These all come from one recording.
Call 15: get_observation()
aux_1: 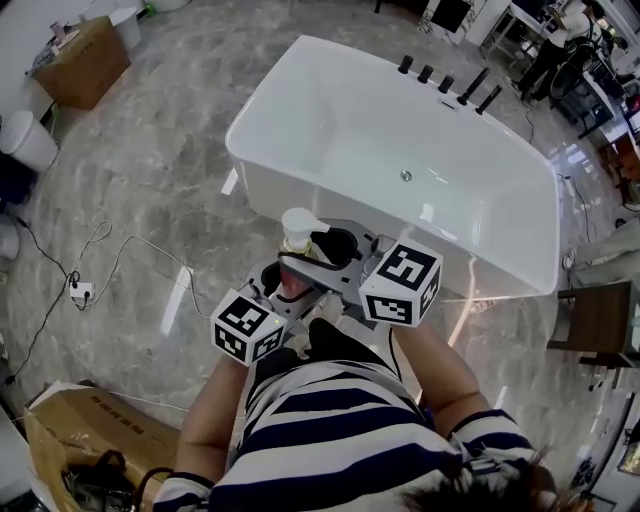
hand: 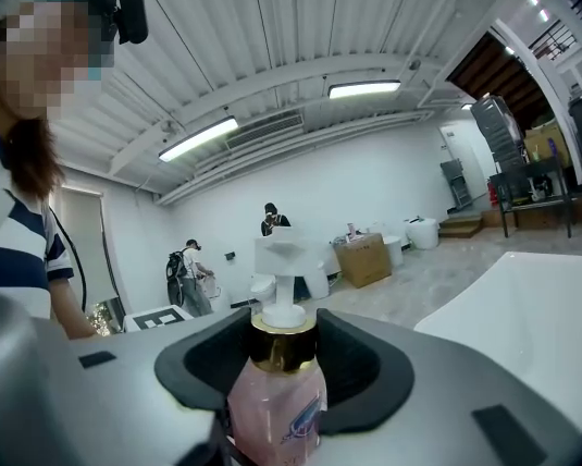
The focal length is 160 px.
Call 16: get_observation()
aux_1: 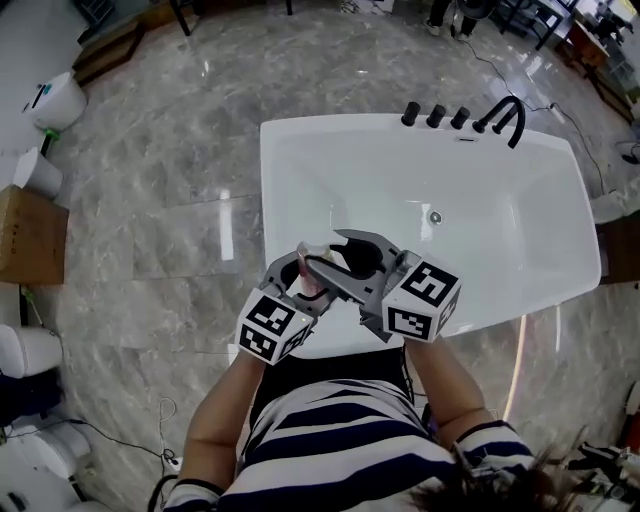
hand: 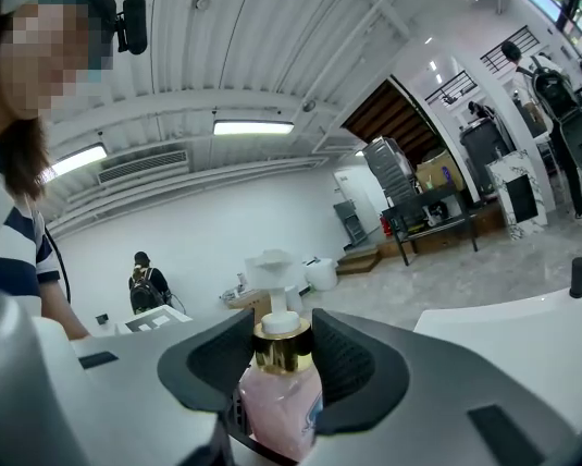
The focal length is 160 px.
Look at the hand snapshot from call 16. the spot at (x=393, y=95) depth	213 cm.
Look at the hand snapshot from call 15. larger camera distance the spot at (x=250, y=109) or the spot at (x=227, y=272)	The spot at (x=227, y=272).
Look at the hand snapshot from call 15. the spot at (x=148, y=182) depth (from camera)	233 cm.
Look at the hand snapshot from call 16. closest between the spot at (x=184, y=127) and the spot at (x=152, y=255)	The spot at (x=184, y=127).
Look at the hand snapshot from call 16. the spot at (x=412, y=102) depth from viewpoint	211 cm.
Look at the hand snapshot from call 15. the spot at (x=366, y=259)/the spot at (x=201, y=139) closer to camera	The spot at (x=201, y=139).
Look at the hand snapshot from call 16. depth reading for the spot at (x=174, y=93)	114 cm.
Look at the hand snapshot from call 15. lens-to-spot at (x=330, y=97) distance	171 cm.
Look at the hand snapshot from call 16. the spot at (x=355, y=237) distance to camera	382 cm.
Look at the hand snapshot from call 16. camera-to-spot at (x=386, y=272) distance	216 cm.
